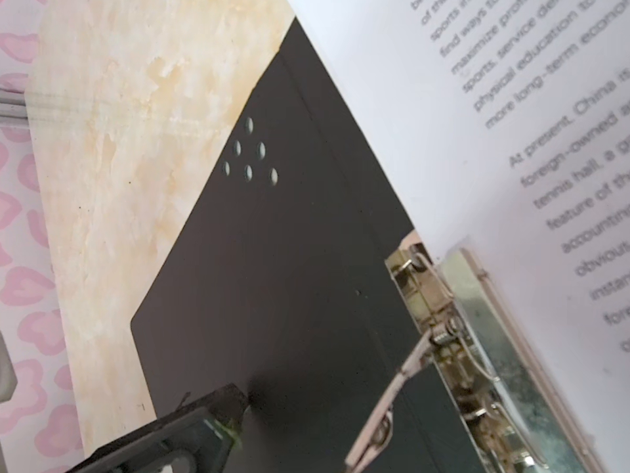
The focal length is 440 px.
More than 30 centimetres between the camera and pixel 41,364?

yes

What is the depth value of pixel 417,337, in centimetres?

14.9

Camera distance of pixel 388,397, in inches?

6.0

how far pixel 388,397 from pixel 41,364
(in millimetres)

605

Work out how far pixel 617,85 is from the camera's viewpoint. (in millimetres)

103

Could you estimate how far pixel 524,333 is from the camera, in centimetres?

12.2

